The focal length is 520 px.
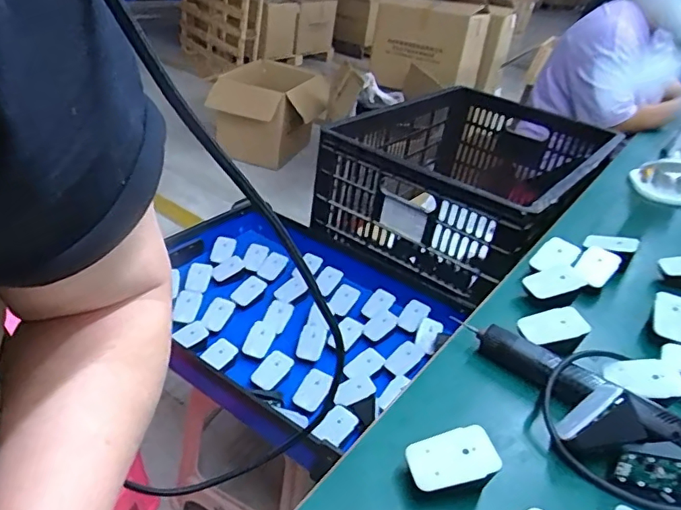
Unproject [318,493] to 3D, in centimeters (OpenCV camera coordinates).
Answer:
(-1.8, 19.1, 41.7)

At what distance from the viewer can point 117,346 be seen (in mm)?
259

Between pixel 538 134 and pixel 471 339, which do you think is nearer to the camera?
pixel 471 339

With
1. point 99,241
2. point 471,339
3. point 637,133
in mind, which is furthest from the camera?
point 637,133

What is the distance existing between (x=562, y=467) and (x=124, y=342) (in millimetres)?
399

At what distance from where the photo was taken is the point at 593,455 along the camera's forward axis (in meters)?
0.466

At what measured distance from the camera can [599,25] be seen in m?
1.377

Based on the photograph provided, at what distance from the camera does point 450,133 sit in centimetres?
157.8

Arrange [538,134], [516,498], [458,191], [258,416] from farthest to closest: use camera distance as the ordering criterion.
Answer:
[538,134] → [458,191] → [258,416] → [516,498]

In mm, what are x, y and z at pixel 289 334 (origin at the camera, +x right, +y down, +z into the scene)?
(-93, 144, 941)

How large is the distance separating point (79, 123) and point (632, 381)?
558mm

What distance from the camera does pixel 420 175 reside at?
0.960 m

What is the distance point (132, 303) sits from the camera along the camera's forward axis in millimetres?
272

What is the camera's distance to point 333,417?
0.783 meters

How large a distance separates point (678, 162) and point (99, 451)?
3.628ft

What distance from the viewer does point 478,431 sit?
0.437m

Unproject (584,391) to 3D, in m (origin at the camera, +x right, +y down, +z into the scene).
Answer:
(0.236, 0.132, 0.516)

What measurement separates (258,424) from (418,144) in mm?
1025

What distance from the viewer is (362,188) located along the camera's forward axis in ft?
3.472

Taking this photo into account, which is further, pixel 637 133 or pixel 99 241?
pixel 637 133

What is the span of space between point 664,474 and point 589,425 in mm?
65

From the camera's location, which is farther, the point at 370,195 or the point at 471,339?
the point at 370,195

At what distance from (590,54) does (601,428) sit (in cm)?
123.2
